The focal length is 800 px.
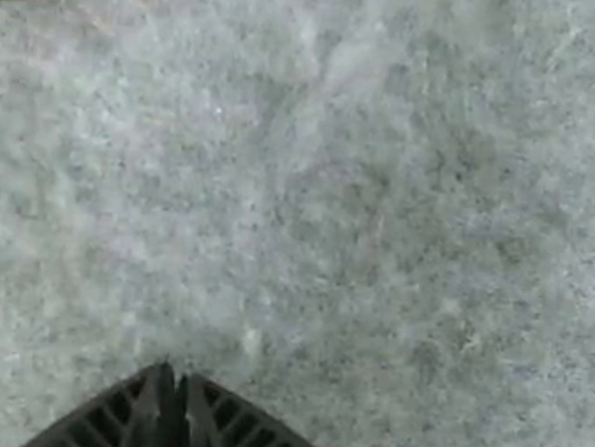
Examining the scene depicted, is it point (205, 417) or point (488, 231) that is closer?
point (205, 417)

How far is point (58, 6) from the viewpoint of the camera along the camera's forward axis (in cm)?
14.0

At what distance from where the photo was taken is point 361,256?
0.494 ft

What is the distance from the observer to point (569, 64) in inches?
6.88

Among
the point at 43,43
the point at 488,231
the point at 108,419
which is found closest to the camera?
the point at 108,419

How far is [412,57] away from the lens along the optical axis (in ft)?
0.528

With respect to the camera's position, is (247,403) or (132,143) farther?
(132,143)

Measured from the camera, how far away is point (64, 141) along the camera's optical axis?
0.136m

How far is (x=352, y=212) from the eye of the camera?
5.95 inches

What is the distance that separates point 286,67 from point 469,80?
1.52 inches

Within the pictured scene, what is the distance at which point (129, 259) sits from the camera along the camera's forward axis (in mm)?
136

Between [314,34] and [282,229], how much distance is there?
0.038 m

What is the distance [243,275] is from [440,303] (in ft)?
0.130

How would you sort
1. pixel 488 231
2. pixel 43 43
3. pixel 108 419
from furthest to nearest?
pixel 488 231 > pixel 43 43 > pixel 108 419

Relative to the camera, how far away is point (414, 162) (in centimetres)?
15.8

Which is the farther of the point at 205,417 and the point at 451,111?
the point at 451,111

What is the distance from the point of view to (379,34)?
159 mm

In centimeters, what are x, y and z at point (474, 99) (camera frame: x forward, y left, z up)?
(16.5, -3.5, 2.5)

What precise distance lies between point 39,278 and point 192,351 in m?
0.029

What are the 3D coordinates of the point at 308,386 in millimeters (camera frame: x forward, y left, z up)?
(143, -2, -29)

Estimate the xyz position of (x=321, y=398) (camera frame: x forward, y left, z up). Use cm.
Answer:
(14.3, -0.4, -3.1)

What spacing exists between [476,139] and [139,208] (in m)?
0.069

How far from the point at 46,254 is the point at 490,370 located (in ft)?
0.284
